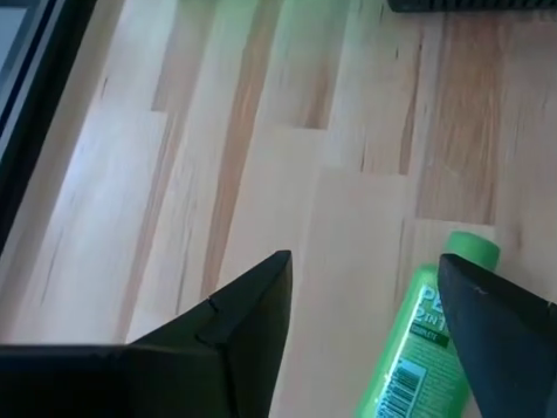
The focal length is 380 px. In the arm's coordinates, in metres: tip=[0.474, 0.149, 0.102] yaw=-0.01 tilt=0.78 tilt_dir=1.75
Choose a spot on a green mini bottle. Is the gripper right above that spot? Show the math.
Green mini bottle: at (424, 349)
Where the gripper would land: (385, 315)
Error right in the picture ~ 0.015 m
Error up in the picture ~ -0.017 m
Picture right, in the arm's axes = (cos(yaw), sin(yaw)) = (cos(-0.01), sin(-0.01)) = (1.000, -0.010)
Picture up, in the arm's axes = (-sin(yaw), cos(yaw)) = (0.010, 1.000)
Move = error right * picture right + error up * picture up = 0.015 * (1.000, -0.010) + (-0.017) * (0.010, 1.000) = (0.015, -0.017) m
Target = tip + move = (0.474, 0.149) + (0.015, -0.017) = (0.489, 0.132) m
Length of the move = sqrt(0.015**2 + (-0.017)**2) = 0.023 m
Lined up (within 0.02 m)? 0.023 >= 0.02, so no
